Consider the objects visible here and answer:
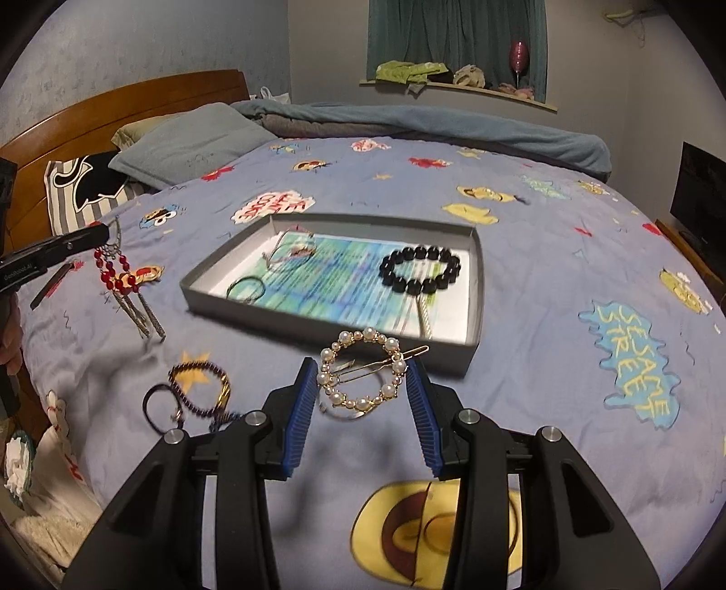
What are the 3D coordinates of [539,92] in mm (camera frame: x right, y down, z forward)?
(1423, -1618, 1391)

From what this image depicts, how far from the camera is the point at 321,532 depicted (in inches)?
4.64

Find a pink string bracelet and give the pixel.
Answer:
[291, 250]

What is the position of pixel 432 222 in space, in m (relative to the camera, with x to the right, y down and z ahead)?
(0.089, -0.092, 0.323)

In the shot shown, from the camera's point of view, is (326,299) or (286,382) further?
(326,299)

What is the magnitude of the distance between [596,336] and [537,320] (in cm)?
7.5

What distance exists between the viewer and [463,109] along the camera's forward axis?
1.725 m

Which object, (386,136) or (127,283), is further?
(386,136)

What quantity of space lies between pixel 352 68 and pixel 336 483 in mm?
2568

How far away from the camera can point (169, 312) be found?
27.3cm

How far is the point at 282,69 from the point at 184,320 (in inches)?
98.94

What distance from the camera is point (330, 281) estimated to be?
0.298 m

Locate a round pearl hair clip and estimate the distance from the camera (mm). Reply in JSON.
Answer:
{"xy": [363, 377], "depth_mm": 197}

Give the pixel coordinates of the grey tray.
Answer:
(318, 318)

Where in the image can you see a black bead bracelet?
[420,268]

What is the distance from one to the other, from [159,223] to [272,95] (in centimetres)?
196.0

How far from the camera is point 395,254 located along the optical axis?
1.025 feet

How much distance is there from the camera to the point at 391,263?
0.302 metres

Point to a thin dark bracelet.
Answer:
[245,288]

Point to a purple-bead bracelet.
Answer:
(200, 386)

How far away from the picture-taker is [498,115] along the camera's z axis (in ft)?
5.420

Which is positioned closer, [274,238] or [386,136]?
[274,238]

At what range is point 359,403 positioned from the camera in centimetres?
11.5
